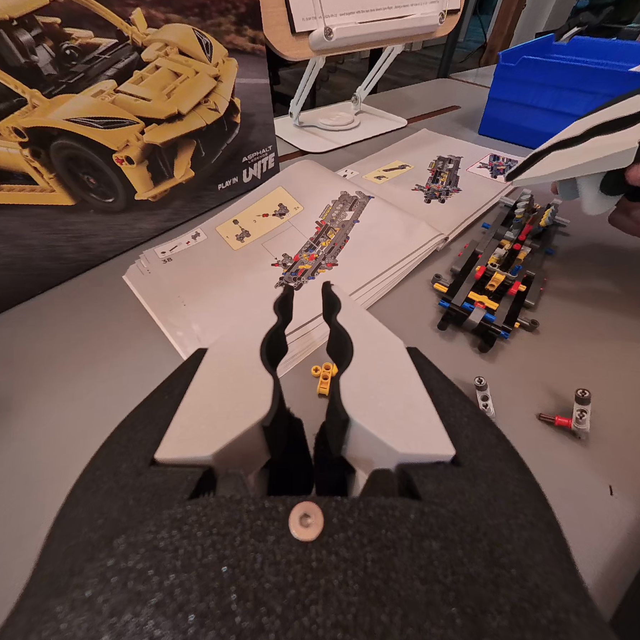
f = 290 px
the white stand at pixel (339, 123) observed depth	0.503 metres.
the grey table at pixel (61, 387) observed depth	0.203 metres.
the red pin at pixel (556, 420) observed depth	0.185 metres.
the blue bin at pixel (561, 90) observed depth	0.397 metres.
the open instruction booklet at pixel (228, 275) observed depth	0.275 metres.
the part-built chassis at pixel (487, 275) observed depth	0.249 metres.
